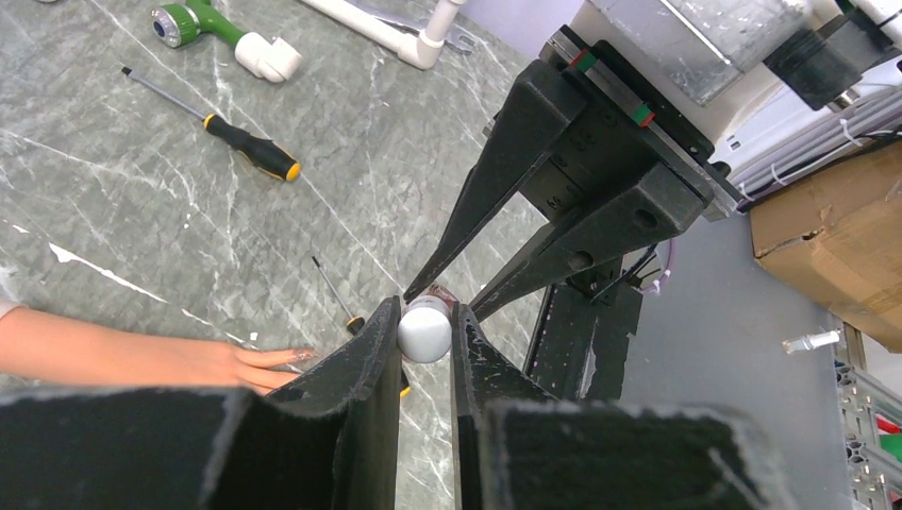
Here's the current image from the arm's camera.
To nudge the screwdriver at (x=257, y=149) with the gripper, which way should the gripper head, left or right, from the camera's view?
Options: right | left
Answer:
left
If I exchange the positions of the screwdriver at (x=257, y=149) and the white cap at (x=423, y=328), which way does the white cap at (x=423, y=328) travel in this photo, left or right?
Options: right | left
Answer:
left
Assuming they are the same real size, which would fill less of this camera's frame, the white cap at (x=423, y=328) or the screwdriver at (x=257, y=149)?
Options: the white cap | the screwdriver
Answer:
the screwdriver
